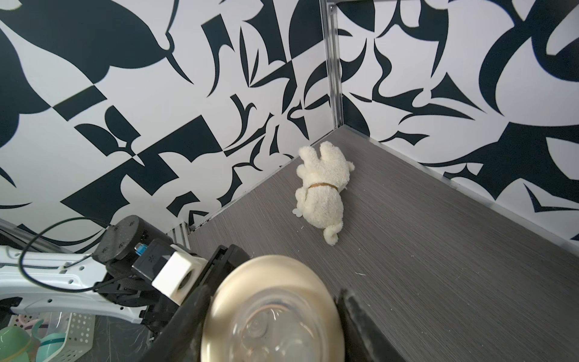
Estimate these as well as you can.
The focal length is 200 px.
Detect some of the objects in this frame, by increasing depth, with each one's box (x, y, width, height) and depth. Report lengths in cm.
- white plush toy: [293, 141, 61, 105], 51.5 cm
- white plastic basket: [9, 313, 86, 49], 53.8 cm

